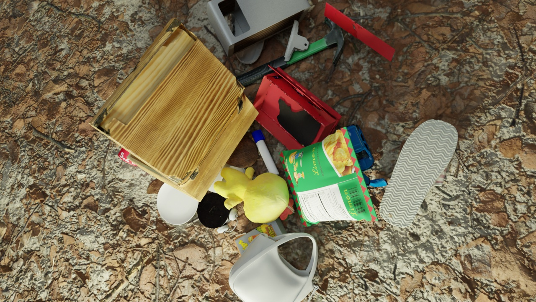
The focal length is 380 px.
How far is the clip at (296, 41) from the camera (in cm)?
100.2
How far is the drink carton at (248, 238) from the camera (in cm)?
98.0
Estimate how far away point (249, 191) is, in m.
0.907
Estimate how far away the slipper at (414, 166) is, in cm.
88.3
